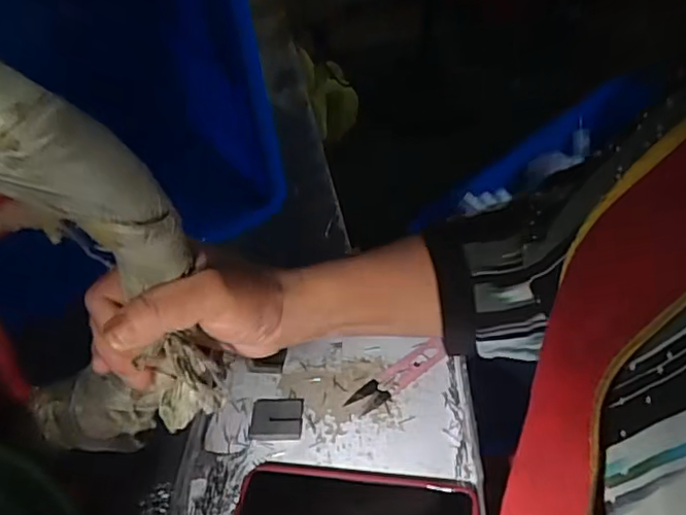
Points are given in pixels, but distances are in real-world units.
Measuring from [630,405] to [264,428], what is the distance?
12.40 inches

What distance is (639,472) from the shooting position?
0.684 feet

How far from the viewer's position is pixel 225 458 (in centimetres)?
46.7

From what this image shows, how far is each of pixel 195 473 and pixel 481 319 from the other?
23.8cm

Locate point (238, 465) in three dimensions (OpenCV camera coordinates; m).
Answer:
(-0.077, 0.153, 0.462)

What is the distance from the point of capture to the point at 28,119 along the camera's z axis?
234 mm

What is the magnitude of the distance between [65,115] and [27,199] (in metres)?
0.040

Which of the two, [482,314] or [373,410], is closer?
[482,314]

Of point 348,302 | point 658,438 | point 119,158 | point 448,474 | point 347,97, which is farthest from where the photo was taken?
point 347,97

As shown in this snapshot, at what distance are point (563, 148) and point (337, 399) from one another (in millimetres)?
826

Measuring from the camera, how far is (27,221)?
0.267 meters

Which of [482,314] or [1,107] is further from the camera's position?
[482,314]

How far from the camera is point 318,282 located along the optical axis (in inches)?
13.66

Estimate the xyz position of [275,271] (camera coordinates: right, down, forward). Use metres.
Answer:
(-0.037, 0.008, 0.340)

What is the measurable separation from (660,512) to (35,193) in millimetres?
257

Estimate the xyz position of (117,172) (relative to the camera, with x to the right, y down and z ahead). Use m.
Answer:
(-0.094, -0.036, 0.261)

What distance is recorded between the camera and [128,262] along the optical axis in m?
0.285

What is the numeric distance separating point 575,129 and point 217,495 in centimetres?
92.9

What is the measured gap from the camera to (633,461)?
21.1cm

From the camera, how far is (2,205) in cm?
26.1

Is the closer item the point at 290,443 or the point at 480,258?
the point at 480,258

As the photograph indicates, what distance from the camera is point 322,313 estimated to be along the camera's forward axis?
1.160ft

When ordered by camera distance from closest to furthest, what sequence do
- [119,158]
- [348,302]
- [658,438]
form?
[658,438] < [119,158] < [348,302]
